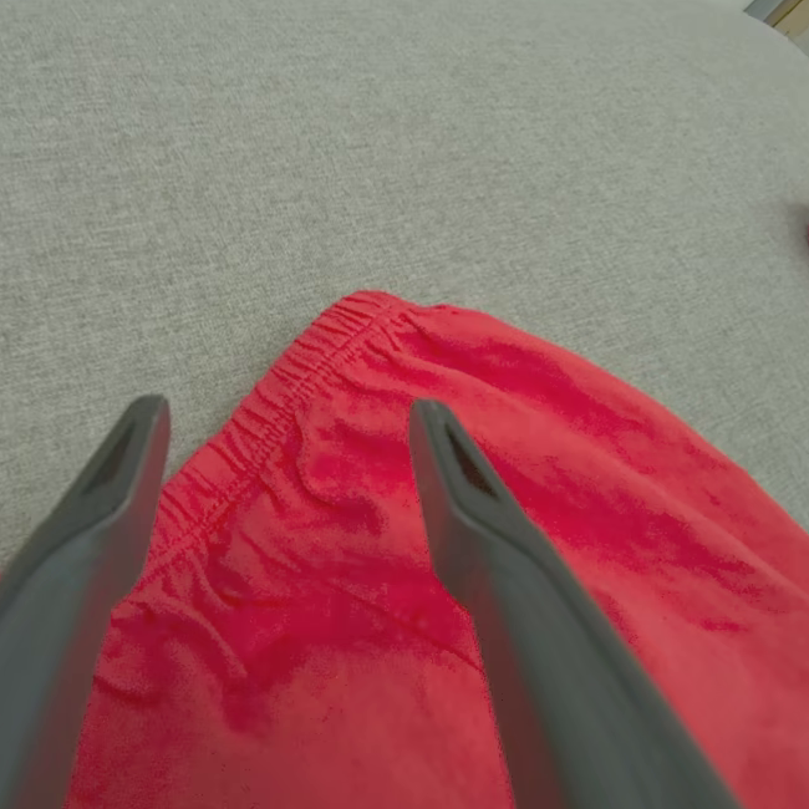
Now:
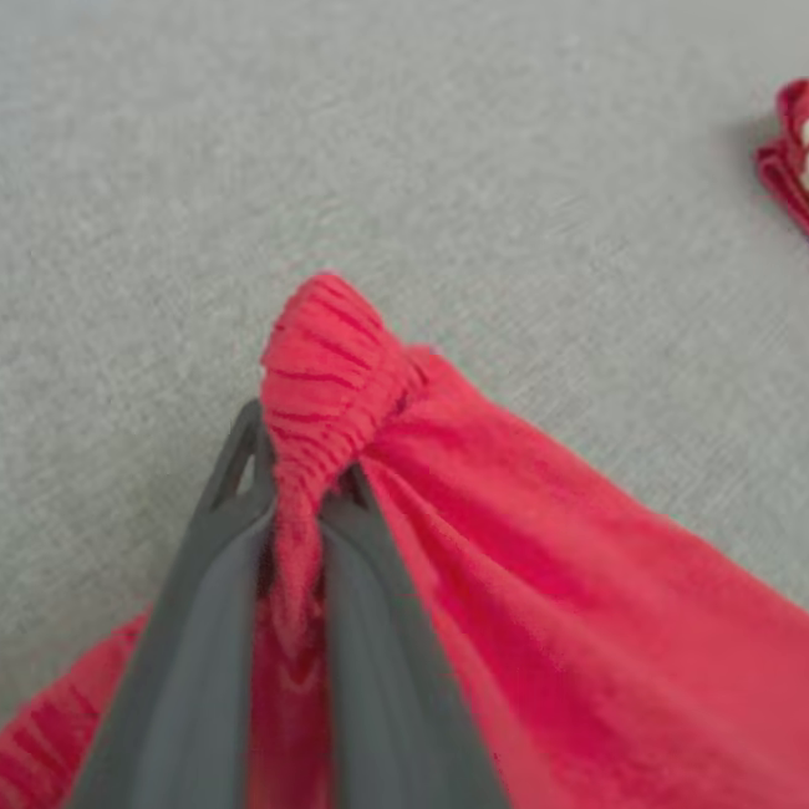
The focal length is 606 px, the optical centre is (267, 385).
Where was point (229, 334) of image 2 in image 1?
[432, 226]
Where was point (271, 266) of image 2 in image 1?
[463, 195]
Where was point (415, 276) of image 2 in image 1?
[556, 230]
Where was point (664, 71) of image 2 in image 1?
[749, 153]
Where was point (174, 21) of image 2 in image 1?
[407, 27]
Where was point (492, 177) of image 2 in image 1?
[616, 184]
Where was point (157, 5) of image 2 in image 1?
[396, 14]
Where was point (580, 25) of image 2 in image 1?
[691, 105]
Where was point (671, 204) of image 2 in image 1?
[741, 241]
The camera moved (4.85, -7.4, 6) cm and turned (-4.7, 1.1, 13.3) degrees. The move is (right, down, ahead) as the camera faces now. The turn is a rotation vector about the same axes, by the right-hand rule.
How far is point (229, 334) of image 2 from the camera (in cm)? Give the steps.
In image 1: (432, 226)
Lens distortion: small
With the camera's turn undone = (432, 226) rotated by (4.7, -1.1, -13.3) degrees = (376, 139)
Parallax in y = 139 - 334 = -195 px
Pixels from centre = 139 - 385 = -246 px
Depth = (focal length * move down - pixels from centre * move ahead) / parallax = (606 * (-7.4) - (-246) * 6) / (-195) = (-4484.4 - (-1476)) / (-195) = -3008.4 / (-195) = 15.4 cm
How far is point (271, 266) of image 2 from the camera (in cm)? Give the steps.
In image 1: (463, 195)
Lens distortion: small
With the camera's turn undone = (463, 195) rotated by (4.7, -1.1, -13.3) degrees = (400, 100)
Parallax in y = 100 - 266 = -166 px
Pixels from centre = 100 - 385 = -285 px
Depth = (focal length * move down - pixels from centre * move ahead) / parallax = (606 * (-7.4) - (-285) * 6) / (-166) = (-4484.4 - (-1710)) / (-166) = -2774.4 / (-166) = 16.7 cm
